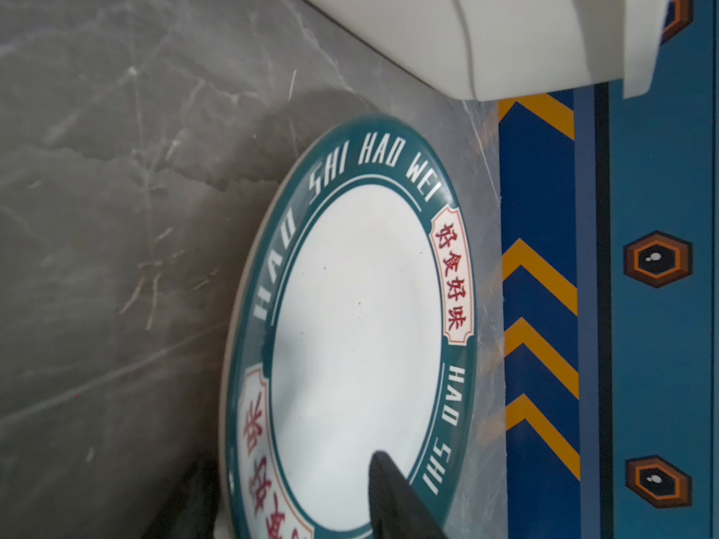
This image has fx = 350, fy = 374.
How far away from the viewer does the point at (97,455) sit? Answer: 6.8 cm
quick q: the point at (588,339) farther from cam than the point at (131,68)? Answer: Yep
Is the point at (378,32) set back farther from the camera than the point at (173,240)? Answer: Yep
Check: the point at (508,66) nearer than 40 cm to camera? Answer: Yep
Please determine how far apart the point at (131,68) and the point at (97,455) are. Answer: 8.4 cm
Along the viewing direction, how far away is the point at (664,500)? Answer: 38.9 cm
From the point at (508,66), how far is the point at (173,240)? Answer: 15.6 cm
